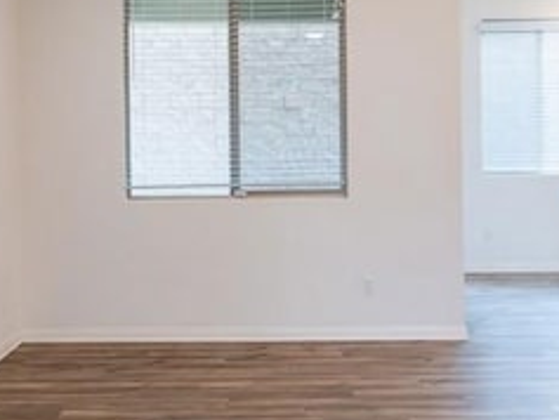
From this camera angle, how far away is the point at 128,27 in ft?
18.5

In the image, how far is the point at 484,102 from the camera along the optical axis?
810 centimetres

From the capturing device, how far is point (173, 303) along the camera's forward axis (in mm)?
5759

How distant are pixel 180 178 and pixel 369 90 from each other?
1362 mm

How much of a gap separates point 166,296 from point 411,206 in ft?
5.57

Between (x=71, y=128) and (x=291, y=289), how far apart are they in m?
1.77

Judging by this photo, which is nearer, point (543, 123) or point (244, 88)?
point (244, 88)

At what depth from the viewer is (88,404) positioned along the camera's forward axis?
14.7 feet

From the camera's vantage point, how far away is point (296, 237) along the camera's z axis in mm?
5708

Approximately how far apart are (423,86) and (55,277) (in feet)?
8.85

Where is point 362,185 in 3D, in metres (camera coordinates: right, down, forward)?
(0.53, -0.17, 5.64)

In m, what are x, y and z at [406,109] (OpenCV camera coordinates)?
(0.82, -0.65, 5.58)

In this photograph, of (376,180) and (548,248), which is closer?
(376,180)

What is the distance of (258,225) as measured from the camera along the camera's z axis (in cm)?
571

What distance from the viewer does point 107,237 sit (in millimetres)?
5732

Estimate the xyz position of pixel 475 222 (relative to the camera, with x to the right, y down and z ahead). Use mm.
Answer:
(1835, 110, 8203)

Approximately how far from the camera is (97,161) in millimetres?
5684

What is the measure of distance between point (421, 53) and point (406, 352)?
188cm

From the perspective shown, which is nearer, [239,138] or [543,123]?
[239,138]

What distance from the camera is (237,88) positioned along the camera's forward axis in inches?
225

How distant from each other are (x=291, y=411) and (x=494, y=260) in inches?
173
